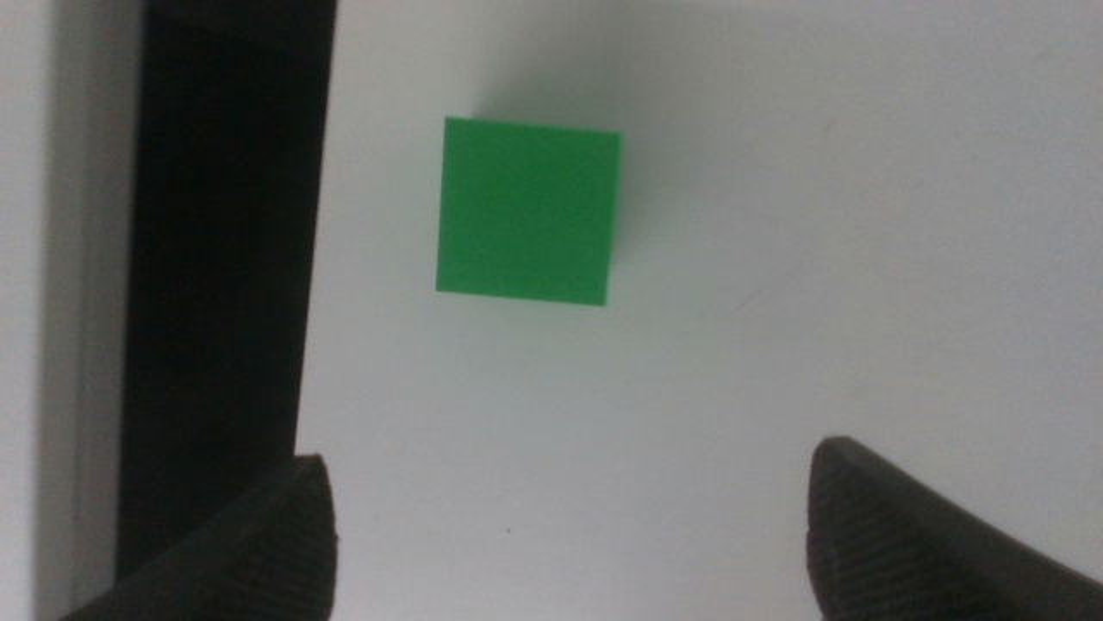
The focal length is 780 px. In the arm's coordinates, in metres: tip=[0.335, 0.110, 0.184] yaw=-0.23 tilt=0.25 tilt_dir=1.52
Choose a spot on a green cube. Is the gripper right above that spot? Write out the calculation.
Green cube: at (529, 175)
Where the gripper would land: (587, 334)
Gap right in the image ≈ -0.012 m
Gap up in the image ≈ 0.053 m
Image right, in the arm's axes = (cos(yaw), sin(yaw)) = (cos(-0.23), sin(-0.23)) = (0.974, -0.228)
Image up, in the arm's axes = (-sin(yaw), cos(yaw)) = (0.228, 0.974)
Move = gap right × image right + gap up × image up = -0.012 × (0.974, -0.228) + 0.053 × (0.228, 0.974) = (0.000, 0.054) m
Target = tip + move = (0.335, 0.110) + (0.000, 0.054) = (0.335, 0.164) m
Length of the move = √(0.000² + 0.054²) = 0.054 m
Lined up (within 0.02 m)? 0.054 ≥ 0.02, so no
